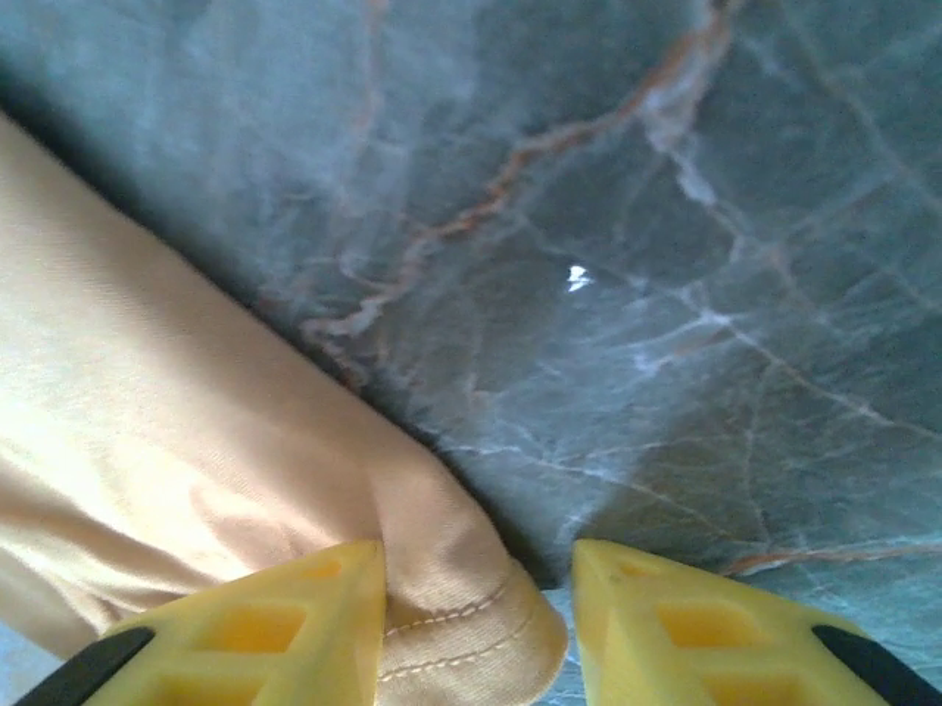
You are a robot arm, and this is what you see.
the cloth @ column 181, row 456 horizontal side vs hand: left
